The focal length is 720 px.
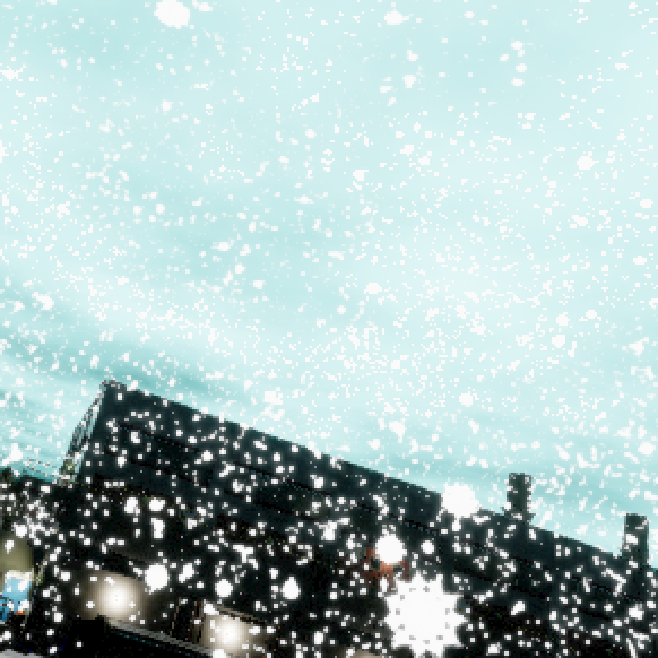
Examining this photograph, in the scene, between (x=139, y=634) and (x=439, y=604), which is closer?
(x=439, y=604)

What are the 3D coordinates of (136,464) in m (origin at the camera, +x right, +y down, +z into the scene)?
(-12.13, 8.22, 44.01)

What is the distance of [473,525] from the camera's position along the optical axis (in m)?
52.6

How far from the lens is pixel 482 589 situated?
169ft

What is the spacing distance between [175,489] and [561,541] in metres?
27.0

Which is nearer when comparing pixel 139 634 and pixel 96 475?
pixel 139 634

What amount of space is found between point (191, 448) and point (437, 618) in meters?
46.3

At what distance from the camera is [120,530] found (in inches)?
1681

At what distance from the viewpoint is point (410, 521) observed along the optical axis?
50708 millimetres

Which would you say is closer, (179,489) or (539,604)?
(179,489)

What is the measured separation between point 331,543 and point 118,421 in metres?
15.4

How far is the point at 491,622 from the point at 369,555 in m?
9.07

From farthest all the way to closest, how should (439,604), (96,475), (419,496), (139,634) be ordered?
(419,496) → (96,475) → (139,634) → (439,604)

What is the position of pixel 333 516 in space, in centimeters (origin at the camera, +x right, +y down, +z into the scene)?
(-34, 1166, 4832)

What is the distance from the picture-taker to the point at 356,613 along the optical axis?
47.6m

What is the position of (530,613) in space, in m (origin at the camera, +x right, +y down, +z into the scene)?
(12.11, 18.06, 52.56)

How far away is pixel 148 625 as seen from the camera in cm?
4214

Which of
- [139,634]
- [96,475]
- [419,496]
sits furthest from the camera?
[419,496]

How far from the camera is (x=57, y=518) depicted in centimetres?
4806

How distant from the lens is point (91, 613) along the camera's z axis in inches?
1612

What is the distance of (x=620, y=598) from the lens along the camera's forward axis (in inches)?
2200

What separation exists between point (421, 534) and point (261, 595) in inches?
461

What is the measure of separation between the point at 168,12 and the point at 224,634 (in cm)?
4547
